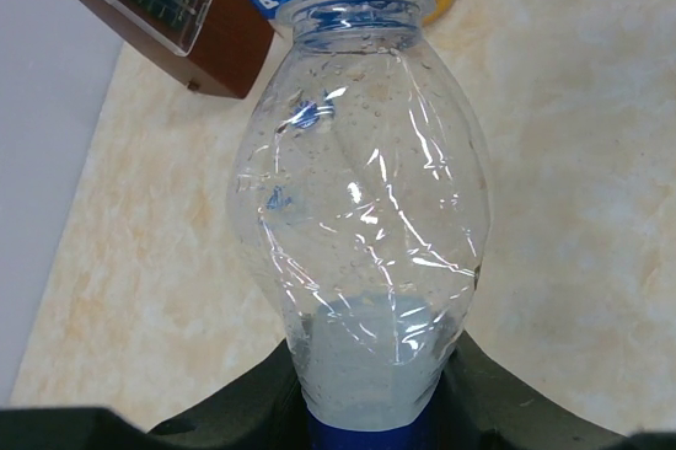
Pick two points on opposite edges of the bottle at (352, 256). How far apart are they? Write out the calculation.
Physical size ≈ 4.2 cm
Edge pixels: (246, 256), (481, 256)
Size in the image = 481 - 246 = 235 px
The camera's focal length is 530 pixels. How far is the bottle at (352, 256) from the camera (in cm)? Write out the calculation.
Depth = focal length * physical size / size in the image = 530 * 4.2 / 235 = 9.5 cm
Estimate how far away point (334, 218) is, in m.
0.09
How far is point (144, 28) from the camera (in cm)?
44.2
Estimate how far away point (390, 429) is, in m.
0.10
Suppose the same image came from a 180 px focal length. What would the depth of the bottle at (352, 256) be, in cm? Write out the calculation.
Depth = focal length * physical size / size in the image = 180 * 4.2 / 235 = 3.2 cm
